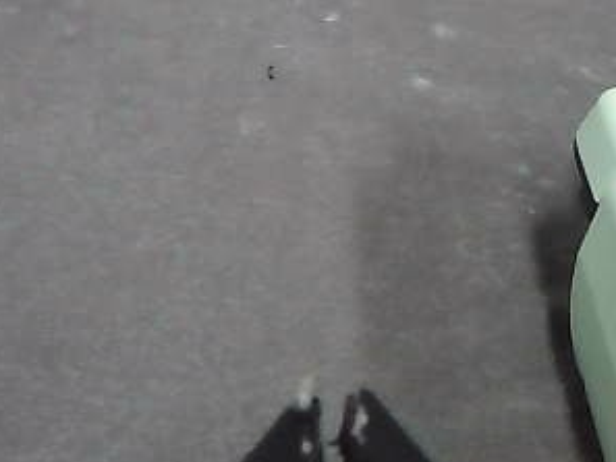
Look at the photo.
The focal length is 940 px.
### Give me the depth of pixel x=480, y=276.
roughly 0.344 m

### Looking at this photo, is pixel x=256, y=427 farther from the camera than pixel x=334, y=96? Return a boolean.
false

### What's the distance from my viewpoint to pixel x=110, y=177?
roughly 0.366 m

### the camera and pixel x=424, y=413 more than 0.5 m apart? Return a boolean.
false

### How far is pixel x=366, y=208 from me, looking through this camera?
roughly 0.370 m

### Depth of pixel x=337, y=444 from the viewer?
roughly 0.271 m

